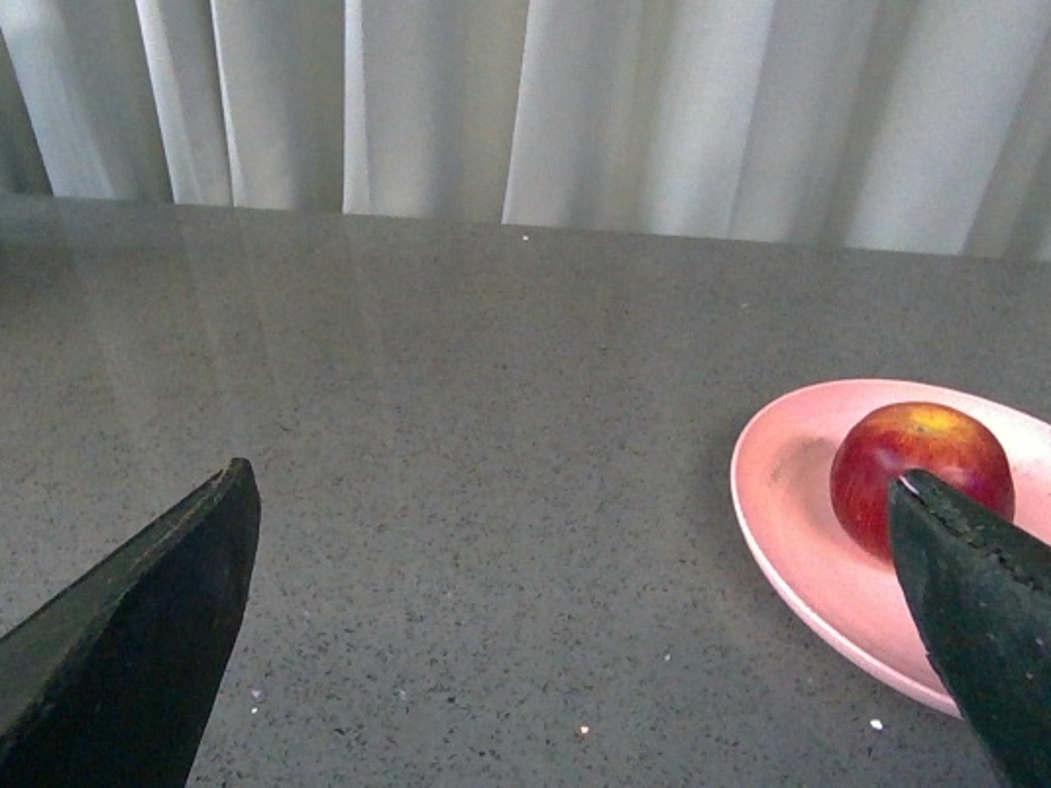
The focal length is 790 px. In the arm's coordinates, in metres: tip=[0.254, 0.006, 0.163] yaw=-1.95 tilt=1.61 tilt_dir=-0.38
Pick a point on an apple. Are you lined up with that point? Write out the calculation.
Apple: at (938, 439)
Where the gripper would land if lowered straight down: below the picture
Gap right in the picture: about 0.205 m
Gap up in the picture: about 0.218 m
Picture right, in the arm's axes = (cos(yaw), sin(yaw)) = (cos(-1.95), sin(-1.95)) = (-0.370, -0.929)
Picture up, in the arm's axes = (-sin(yaw), cos(yaw)) = (0.929, -0.370)
Move = gap right * picture right + gap up * picture up = 0.205 * (-0.370, -0.929) + 0.218 * (0.929, -0.370) = (0.127, -0.271) m
Target = tip + move = (0.254, 0.006) + (0.127, -0.271) = (0.381, -0.265) m
Distance to move = sqrt(0.127^2 + (-0.271)^2) = 0.299 m
Lined up (within 0.02 m)? 0.299 >= 0.02, so no
